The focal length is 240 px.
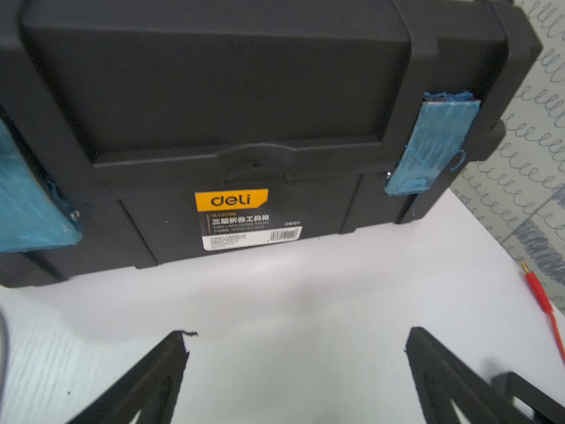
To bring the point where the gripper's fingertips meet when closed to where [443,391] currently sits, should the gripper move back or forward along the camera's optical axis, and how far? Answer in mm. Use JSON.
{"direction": "back", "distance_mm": 22}

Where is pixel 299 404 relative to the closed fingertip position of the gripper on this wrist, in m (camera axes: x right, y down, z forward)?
(0.006, 0.070, 0.063)

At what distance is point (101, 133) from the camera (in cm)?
12.0

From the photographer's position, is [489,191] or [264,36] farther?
[489,191]

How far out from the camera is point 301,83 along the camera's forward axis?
0.122 meters

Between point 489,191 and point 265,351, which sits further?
point 489,191

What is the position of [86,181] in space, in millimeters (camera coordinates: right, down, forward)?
(-101, -15, 128)

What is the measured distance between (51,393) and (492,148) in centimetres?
35.2

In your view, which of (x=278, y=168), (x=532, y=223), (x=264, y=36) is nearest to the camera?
(x=264, y=36)

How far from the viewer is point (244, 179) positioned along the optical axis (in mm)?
156

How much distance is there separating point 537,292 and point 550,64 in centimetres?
21.5

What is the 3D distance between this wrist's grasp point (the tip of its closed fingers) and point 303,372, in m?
0.095

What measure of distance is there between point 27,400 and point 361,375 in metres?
0.215

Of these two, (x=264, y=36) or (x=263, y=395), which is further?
(x=263, y=395)

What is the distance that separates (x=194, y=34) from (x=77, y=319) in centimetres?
20.4

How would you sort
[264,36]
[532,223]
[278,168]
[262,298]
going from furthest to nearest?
[532,223] > [262,298] > [278,168] > [264,36]

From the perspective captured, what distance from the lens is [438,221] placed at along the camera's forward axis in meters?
0.277

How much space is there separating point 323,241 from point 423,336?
0.161 meters

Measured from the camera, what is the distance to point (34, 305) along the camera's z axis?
191mm

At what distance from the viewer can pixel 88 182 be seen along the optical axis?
128 mm

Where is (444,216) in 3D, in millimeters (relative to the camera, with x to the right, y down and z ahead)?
(201, 5, 284)

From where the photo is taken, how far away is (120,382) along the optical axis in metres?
0.071

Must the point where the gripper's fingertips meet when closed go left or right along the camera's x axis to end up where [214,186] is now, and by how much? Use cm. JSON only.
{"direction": "left", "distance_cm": 4.9}

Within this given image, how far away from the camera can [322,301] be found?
20.5cm

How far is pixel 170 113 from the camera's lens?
0.119 meters

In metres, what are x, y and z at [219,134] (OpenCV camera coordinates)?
(-0.034, -0.040, 0.132)

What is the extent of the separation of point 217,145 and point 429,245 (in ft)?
0.790
